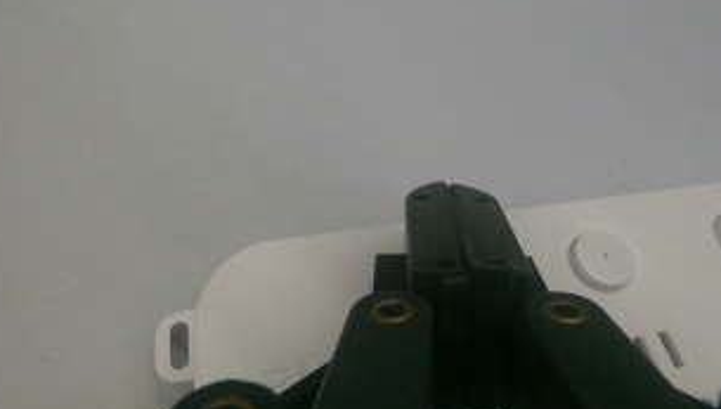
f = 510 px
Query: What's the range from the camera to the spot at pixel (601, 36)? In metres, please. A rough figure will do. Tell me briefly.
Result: About 0.22 meters from the camera.
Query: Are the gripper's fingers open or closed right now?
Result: Closed, with the fingertips together.
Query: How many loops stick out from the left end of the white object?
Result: There is one loop on its left end.
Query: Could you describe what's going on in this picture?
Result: A black robotic gripper reaches in from the bottom of the view over a white, flat object with a rounded corner. The object has a small loop on its left end and a round raised piece on its top, and it rests on a plain grey surface.
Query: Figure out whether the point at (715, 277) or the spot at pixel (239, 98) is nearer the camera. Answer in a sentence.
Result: Pretty sure it's the point at (715, 277).
